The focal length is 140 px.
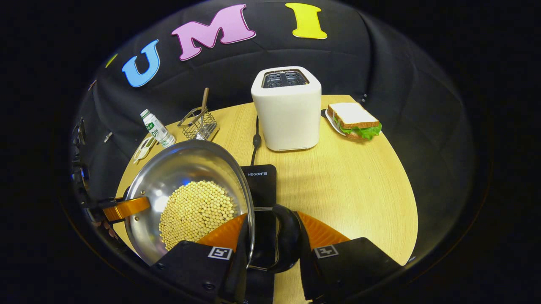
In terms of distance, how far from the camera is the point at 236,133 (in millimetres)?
401

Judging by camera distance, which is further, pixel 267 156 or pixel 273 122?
pixel 267 156

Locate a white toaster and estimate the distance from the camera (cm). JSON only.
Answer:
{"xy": [288, 111], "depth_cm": 20.2}

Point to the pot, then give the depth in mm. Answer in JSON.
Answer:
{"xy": [177, 168], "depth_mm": 210}

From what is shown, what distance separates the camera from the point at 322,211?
0.199m

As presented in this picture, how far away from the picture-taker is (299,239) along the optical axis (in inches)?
3.25

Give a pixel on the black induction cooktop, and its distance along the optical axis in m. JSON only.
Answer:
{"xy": [262, 181], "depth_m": 0.215}

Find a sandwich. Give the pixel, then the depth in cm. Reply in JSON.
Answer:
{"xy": [353, 122], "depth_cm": 24.8}

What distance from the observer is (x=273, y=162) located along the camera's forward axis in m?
0.290

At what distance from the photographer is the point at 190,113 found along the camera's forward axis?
371mm

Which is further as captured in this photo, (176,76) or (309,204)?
(176,76)

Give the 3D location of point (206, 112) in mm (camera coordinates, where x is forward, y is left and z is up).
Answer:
(388, 212, 157)

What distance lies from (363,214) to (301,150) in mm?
198

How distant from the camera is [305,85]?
172 mm

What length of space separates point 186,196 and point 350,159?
1.100 feet

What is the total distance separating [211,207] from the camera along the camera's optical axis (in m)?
0.184

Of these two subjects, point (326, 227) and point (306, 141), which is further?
point (306, 141)

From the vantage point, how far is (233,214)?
0.174m

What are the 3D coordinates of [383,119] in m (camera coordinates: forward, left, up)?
(0.544, -0.640, 0.230)

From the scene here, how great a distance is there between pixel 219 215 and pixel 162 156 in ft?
0.525

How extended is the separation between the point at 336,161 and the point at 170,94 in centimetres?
83.1
